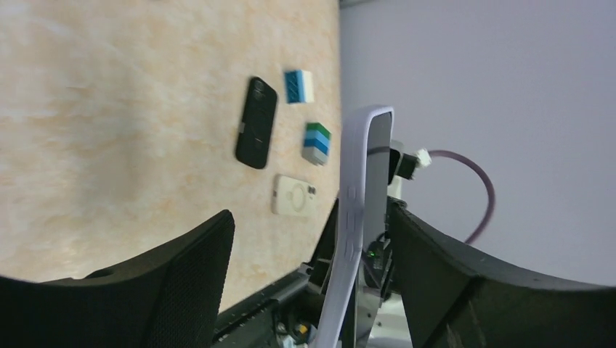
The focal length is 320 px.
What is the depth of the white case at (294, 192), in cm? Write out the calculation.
Real size ≈ 7.4 cm
Edge pixels: (292, 215), (296, 179)
Size in the image = √((296 - 292)² + (215 - 179)²) = 36 px
Distance from the camera = focal length × real size / size in the image = 320 × 7.4 / 36 = 65.8 cm
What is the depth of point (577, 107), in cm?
67.0
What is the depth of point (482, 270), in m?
0.076
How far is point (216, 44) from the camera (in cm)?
46.9
